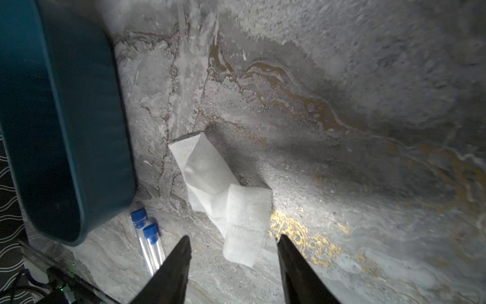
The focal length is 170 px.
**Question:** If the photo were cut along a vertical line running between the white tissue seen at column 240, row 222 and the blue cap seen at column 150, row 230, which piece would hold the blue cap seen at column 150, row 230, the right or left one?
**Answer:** left

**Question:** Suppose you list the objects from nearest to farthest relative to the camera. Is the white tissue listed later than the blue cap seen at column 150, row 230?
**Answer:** no

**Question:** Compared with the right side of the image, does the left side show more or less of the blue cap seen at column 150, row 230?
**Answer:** more

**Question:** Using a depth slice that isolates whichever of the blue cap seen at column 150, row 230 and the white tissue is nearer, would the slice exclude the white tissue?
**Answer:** no

